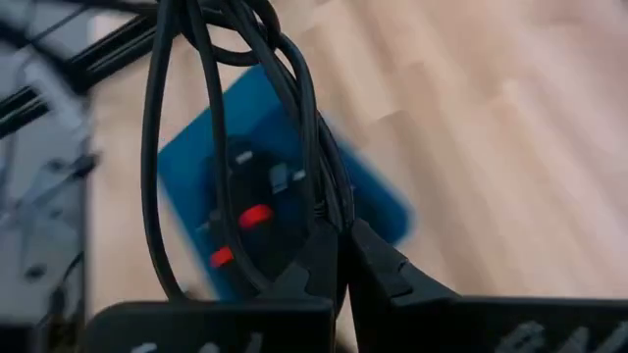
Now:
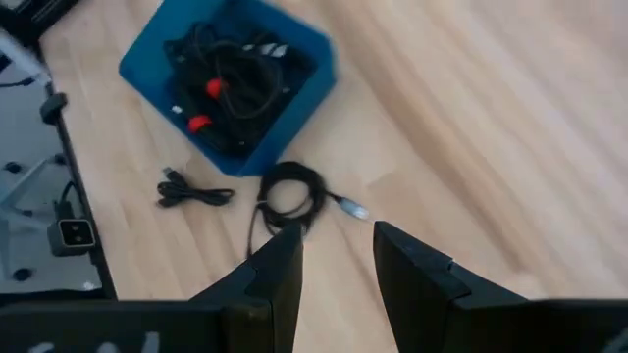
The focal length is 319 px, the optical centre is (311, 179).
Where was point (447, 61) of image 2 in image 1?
[561, 253]
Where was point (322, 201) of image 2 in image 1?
out of view
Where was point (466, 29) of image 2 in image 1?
[593, 216]
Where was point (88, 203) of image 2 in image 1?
[88, 291]
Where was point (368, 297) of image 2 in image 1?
out of view
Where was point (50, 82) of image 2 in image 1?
[87, 138]
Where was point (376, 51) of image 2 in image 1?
[461, 210]
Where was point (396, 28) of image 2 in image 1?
[492, 188]
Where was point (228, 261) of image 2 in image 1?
out of view
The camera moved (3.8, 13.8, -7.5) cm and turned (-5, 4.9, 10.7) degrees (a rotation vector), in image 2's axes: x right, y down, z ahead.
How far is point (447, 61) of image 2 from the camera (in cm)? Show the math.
Same point in image 1: (561, 253)
Lens distortion: small
Without the rotation = (561, 253) rotated by (5, -4.9, -10.7) degrees = (524, 179)
Disparity in y = 179 - 61 = 118 px
Pixels from centre = 179 - 179 = 0 px
Depth = (focal length * move down - pixels from centre * move ahead) / disparity = (319 * 13.8 - 0 * (-7.5)) / 118 = (4402.2 - 0) / 118 = 4402.2 / 118 = 37.3 cm
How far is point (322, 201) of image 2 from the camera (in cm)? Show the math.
Same point in image 1: out of view, so can't triangulate
Estimated depth ≈ 37.1 cm
